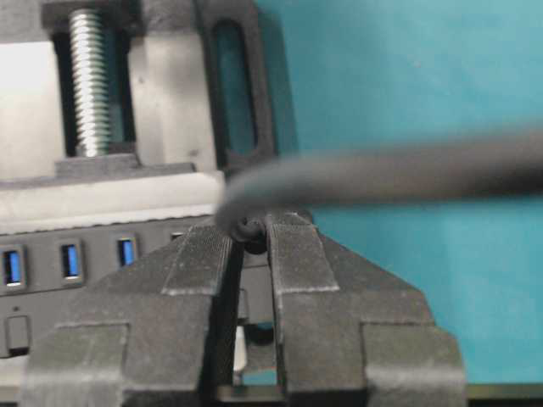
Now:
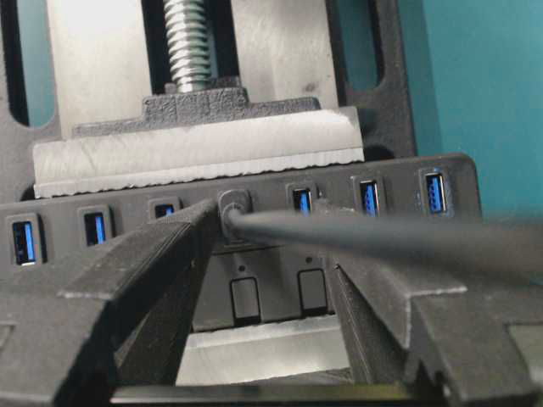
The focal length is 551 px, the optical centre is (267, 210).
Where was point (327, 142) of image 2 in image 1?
[200, 198]
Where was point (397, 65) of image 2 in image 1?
[267, 136]
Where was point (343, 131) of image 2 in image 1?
[212, 189]
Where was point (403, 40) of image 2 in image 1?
[275, 115]
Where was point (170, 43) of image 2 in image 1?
[78, 117]
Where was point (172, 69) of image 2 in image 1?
[79, 137]
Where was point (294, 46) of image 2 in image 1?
[182, 120]
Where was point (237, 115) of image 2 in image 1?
[130, 175]
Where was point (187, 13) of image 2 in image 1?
[93, 95]
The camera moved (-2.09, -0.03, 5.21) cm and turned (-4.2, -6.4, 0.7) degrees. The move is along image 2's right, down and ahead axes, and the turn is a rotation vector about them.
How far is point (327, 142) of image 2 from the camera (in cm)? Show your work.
Same point in image 1: (200, 198)
Lens distortion: small
With the camera's turn undone = (200, 198) rotated by (4.2, 6.4, -0.7) degrees = (261, 158)
Disparity in x = 261 - 327 = -66 px
Pixels from centre = 261 - 267 = -6 px
Depth = (focal length · move right - pixels from centre · move ahead) / disparity = (551 · (-2.09) - (-6) · 5.21) / (-66) = (-1151.59 - (-31.26)) / (-66) = -1120.33 / (-66) = 17.0 cm
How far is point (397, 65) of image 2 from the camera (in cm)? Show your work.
Same point in image 1: (267, 136)
Lens distortion: small
With the camera's turn undone = (267, 136) rotated by (4.2, 6.4, -0.7) degrees = (328, 93)
Disparity in x = 328 - 397 = -69 px
Pixels from centre = 328 - 267 = 61 px
Depth = (focal length · move right - pixels from centre · move ahead) / disparity = (551 · (-2.09) - 61 · 5.21) / (-69) = (-1151.59 - 317.81) / (-69) = -1469.4 / (-69) = 21.3 cm
